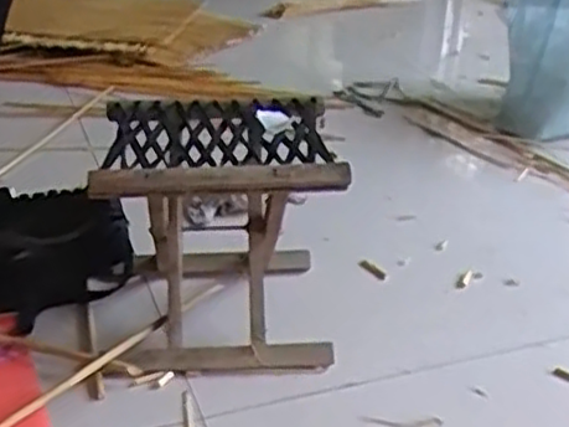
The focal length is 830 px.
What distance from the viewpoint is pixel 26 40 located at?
1.877m

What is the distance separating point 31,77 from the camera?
6.094ft

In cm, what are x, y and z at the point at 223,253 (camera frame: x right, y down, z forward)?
(-8.5, 5.6, 116.0)

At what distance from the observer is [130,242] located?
114.6cm

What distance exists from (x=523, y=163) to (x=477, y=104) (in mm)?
274

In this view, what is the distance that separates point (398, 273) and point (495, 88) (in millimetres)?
770

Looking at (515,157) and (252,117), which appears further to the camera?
(515,157)

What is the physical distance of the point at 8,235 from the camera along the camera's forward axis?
1.053m

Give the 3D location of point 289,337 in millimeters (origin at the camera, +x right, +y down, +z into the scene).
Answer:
(5, 148, 1001)

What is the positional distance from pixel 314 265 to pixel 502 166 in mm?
498

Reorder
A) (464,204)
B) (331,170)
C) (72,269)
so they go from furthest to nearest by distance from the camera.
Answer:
1. (464,204)
2. (72,269)
3. (331,170)

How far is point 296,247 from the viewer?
117.9 centimetres

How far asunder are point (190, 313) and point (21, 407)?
0.248 m

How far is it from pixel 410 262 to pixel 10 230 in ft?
1.836

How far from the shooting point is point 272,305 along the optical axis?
1048 mm

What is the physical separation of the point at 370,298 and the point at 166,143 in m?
0.360

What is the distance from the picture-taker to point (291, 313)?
1050 millimetres

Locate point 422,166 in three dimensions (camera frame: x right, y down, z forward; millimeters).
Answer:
(239, -81, 1464)

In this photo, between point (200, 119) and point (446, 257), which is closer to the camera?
point (200, 119)

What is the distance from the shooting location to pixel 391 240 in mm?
1243

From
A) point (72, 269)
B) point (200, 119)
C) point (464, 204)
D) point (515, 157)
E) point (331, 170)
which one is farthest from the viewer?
point (515, 157)

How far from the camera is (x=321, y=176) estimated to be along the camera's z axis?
0.887 metres

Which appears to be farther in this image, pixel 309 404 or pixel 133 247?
pixel 133 247
